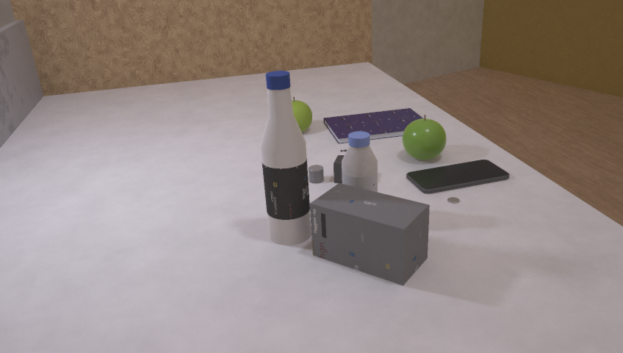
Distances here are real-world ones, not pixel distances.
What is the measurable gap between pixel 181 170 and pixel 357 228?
46.1cm

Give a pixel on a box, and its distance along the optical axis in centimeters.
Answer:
[370,232], 64.6 centimeters

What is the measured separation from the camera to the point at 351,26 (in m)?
1.674

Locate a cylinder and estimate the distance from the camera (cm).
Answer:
(316, 173), 91.5 cm

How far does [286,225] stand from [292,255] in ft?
0.136

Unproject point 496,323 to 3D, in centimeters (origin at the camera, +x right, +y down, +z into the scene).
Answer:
(19.7, 15.6, 58.0)

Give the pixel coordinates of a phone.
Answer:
[456, 176]

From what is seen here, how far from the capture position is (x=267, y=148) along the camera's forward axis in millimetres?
695

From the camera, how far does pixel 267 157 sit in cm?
69.9

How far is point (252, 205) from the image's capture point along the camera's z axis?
33.90 inches

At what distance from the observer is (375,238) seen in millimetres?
646

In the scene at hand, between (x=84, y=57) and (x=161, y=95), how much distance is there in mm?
263

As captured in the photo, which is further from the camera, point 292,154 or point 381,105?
point 381,105

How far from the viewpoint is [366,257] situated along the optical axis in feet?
2.180

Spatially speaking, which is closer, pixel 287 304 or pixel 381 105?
pixel 287 304

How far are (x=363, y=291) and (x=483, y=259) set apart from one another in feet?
0.544

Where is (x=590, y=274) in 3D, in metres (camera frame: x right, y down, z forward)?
(0.333, 0.117, 0.649)

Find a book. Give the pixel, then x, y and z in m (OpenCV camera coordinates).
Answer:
(371, 123), at (0.127, -0.111, 1.152)

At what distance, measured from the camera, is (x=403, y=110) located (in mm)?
1222

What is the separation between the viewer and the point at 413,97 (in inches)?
53.21

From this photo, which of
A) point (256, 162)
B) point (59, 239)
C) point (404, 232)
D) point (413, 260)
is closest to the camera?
point (404, 232)
